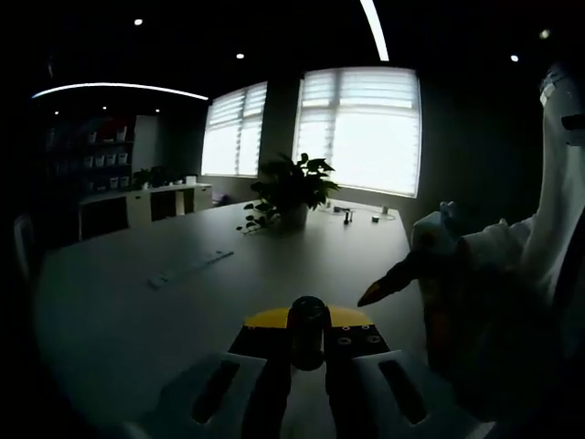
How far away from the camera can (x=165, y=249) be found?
53.8 cm

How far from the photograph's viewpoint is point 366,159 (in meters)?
2.290

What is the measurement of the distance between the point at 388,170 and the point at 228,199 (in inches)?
111.32

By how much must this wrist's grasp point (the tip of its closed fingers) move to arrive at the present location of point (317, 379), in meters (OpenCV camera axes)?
(0.014, 0.161, 0.093)

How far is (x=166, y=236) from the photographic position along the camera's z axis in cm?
64.2

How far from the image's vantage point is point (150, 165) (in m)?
3.743

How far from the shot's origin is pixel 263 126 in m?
2.803

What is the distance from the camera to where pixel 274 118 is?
2.690 metres

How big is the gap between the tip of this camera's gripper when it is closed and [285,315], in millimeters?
22

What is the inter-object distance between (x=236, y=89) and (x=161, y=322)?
4032 mm

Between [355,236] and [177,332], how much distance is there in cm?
79.7

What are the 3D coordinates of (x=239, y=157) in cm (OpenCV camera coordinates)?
(-118.4, -119.8, 324.8)

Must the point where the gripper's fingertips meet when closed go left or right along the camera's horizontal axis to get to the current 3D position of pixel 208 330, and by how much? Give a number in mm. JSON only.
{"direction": "left", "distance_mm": 171}

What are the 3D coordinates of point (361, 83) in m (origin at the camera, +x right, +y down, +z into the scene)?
(0.767, -1.901, 2.051)

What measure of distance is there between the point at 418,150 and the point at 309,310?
98.55 inches

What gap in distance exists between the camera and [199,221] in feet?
2.902

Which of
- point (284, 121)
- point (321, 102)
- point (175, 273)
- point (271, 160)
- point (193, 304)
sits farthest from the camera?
point (271, 160)

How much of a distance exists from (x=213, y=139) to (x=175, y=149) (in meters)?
1.795

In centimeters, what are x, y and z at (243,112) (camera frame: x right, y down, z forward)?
(-113.4, -204.2, 303.2)

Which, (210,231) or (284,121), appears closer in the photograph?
(210,231)

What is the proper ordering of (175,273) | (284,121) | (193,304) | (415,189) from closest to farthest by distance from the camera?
(193,304) < (175,273) < (415,189) < (284,121)

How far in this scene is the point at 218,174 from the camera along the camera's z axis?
3583 mm

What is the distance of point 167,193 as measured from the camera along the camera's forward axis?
10.276 ft

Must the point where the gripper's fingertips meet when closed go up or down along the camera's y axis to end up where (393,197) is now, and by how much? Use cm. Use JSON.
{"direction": "up", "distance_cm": 38.6}

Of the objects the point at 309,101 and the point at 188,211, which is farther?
the point at 188,211

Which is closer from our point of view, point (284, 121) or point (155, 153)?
point (284, 121)

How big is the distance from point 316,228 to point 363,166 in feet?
5.570
